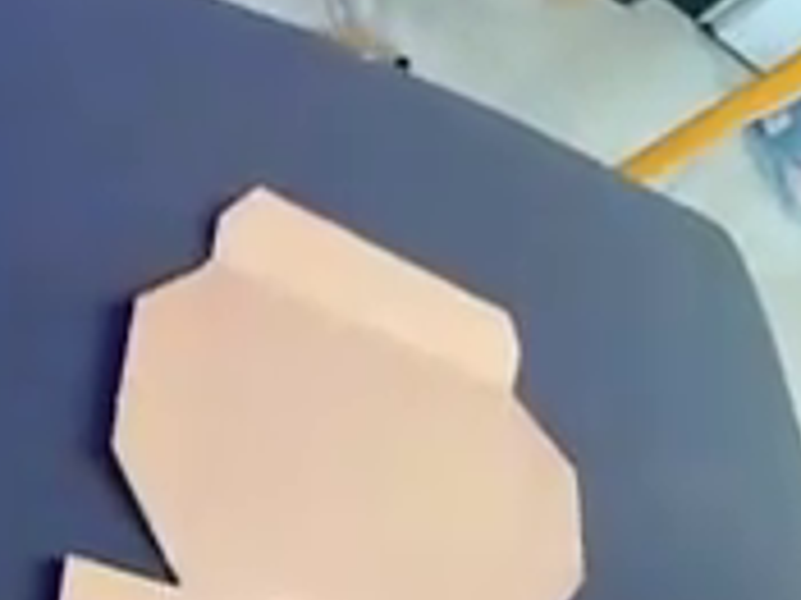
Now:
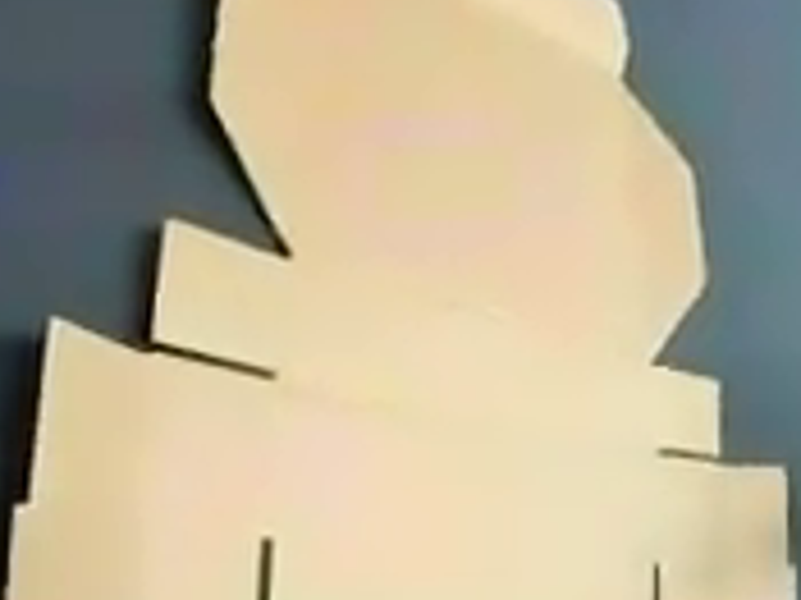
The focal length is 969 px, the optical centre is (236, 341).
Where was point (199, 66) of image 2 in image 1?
[104, 413]
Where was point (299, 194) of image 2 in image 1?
[190, 528]
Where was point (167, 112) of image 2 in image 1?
[73, 454]
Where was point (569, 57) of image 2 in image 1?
[460, 375]
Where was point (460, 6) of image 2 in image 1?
[355, 336]
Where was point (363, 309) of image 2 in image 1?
out of view
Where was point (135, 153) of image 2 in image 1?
[42, 490]
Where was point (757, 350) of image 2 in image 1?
out of view
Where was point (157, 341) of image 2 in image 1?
out of view
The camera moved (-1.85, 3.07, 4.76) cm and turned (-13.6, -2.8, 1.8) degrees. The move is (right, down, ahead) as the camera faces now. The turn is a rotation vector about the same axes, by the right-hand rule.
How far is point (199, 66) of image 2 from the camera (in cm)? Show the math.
Same point in image 1: (104, 413)
Lens distortion: too large to triangulate
Depth by eye ~ 29.8 cm
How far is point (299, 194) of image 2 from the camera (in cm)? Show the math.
Same point in image 1: (190, 528)
Lens distortion: small
Corrected for the turn = (190, 528) rotated by (13.6, 2.8, -1.8) degrees = (240, 296)
Shift in y = 296 - 194 = 102 px
Pixels from centre = 296 - 341 = -45 px
Depth = (focal length * move down - pixels from centre * move ahead) / shift = (969 * 3.07 - (-45) * 4.76) / 102 = (2974.83 - (-214.2)) / 102 = 3189.03 / 102 = 31.3 cm
